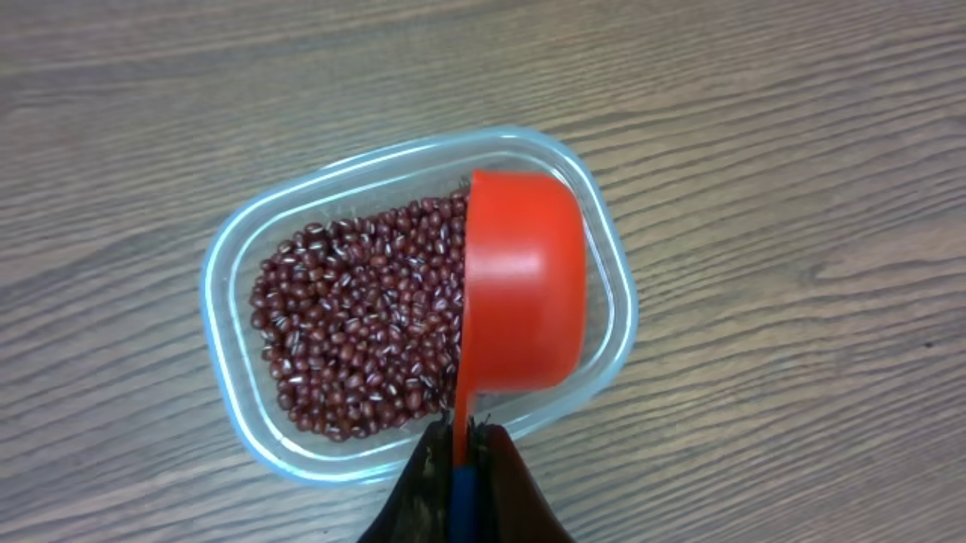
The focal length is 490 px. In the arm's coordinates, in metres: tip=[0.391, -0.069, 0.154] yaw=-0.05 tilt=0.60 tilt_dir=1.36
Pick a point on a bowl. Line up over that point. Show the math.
Bowl: at (420, 168)
Where the gripper would land: (448, 393)
Error right in the image ≈ -0.014 m
Error up in the image ≈ 0.090 m
Image right, in the arm's axes = (cos(yaw), sin(yaw)) = (cos(-0.05), sin(-0.05)) = (0.999, -0.050)
Image up, in the arm's axes = (-sin(yaw), cos(yaw)) = (0.050, 0.999)
Move = error right × image right + error up × image up = -0.014 × (0.999, -0.050) + 0.090 × (0.050, 0.999) = (-0.009, 0.091) m
Goal = tip + move = (0.391, -0.069) + (-0.009, 0.091) = (0.382, 0.022) m
Distance to move = √((-0.009)² + 0.091²) = 0.091 m
Lined up to begin with (within 0.02 m)? 0.091 ≥ 0.02, so no
